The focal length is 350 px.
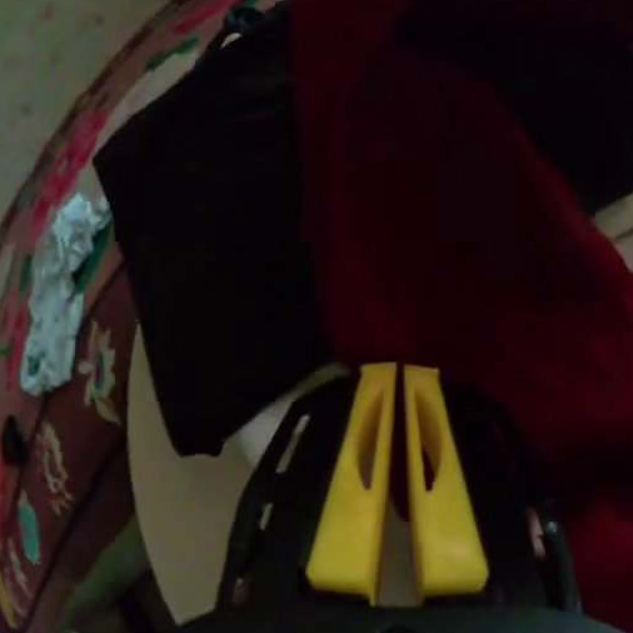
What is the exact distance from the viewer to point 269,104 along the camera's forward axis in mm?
186

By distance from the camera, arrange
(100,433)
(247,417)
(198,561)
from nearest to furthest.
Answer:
(247,417) < (198,561) < (100,433)

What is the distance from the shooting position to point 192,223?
18.6cm

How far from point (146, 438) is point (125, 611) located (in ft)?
5.35

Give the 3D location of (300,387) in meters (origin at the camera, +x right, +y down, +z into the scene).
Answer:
(-0.008, 0.035, 0.174)

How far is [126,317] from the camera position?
0.48 m

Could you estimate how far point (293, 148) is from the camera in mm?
176

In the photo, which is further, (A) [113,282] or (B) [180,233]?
(A) [113,282]

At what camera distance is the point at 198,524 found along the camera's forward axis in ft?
0.85

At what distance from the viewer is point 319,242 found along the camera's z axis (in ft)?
0.54

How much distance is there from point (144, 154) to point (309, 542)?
25.2 cm

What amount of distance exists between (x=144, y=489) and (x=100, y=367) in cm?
26.1

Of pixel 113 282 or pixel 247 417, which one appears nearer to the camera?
pixel 247 417

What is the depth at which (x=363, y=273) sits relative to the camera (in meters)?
0.16

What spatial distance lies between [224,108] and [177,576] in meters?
0.37

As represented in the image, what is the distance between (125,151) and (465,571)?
12.02 inches

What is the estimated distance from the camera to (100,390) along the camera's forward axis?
479 mm

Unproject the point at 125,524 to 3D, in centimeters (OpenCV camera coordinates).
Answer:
(-43.0, 40.9, 61.5)

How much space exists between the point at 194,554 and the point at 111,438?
282 mm

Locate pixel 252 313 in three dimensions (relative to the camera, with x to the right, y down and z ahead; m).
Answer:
(-0.030, -0.002, 0.163)

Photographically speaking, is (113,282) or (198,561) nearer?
(198,561)

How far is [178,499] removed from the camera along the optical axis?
278 millimetres

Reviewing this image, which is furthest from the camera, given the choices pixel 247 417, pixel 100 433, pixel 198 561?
pixel 100 433
